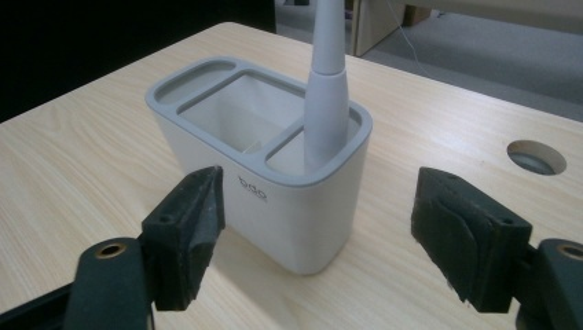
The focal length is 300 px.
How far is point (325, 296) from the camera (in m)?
0.215
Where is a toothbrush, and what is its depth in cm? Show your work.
Location: (326, 91)
Endpoints: (307, 86), (347, 86)
Size in the image = 347 - 307 = 40 px
Actual size ≈ 1.9 cm
Distance = focal length * actual size / size in the image = 300 * 1.9 / 40 = 14.2 cm
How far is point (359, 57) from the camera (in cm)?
175.2
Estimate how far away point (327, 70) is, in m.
0.133
